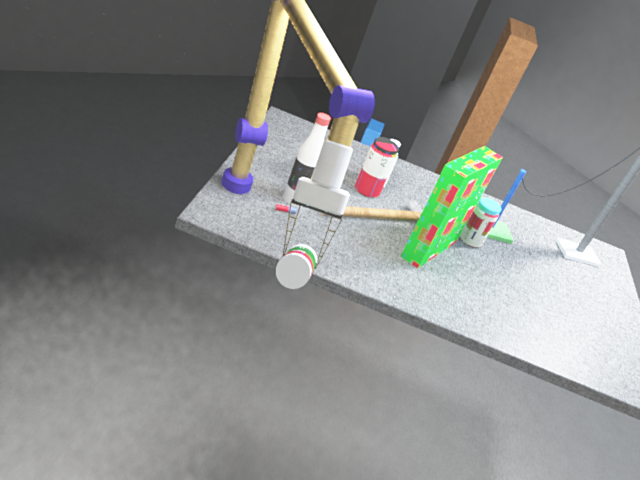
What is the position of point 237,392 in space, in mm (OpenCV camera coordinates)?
(-268, 496, 2197)

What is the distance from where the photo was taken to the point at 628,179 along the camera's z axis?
1.748 metres

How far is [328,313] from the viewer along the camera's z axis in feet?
8.731

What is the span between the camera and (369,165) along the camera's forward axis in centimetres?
173.3

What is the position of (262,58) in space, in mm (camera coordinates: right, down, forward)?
(-123, -389, 1447)

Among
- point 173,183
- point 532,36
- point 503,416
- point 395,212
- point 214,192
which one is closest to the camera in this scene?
point 214,192

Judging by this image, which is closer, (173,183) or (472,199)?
(472,199)

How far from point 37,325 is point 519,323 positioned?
1492 millimetres

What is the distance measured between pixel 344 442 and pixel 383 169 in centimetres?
94.8

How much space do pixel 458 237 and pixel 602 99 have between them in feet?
11.126

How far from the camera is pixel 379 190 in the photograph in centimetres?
177.3

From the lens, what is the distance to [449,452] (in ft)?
7.487

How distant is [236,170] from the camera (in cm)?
157.0

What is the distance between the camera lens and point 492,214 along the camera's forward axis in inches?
66.32

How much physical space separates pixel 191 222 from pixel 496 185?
303.1 cm

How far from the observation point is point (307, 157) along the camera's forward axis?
1557 millimetres

